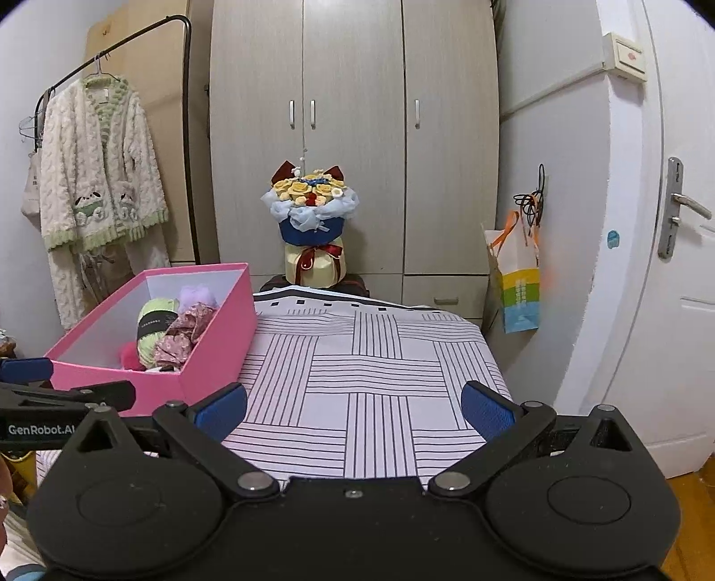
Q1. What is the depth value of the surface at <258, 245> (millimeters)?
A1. Estimated at 1192 mm.

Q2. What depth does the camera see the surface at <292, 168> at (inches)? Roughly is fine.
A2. Looks like 38 in.

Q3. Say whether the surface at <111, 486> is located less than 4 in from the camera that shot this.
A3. Yes.

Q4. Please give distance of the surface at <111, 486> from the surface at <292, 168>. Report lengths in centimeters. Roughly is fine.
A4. 104 cm

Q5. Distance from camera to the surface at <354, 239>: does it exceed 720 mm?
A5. Yes.

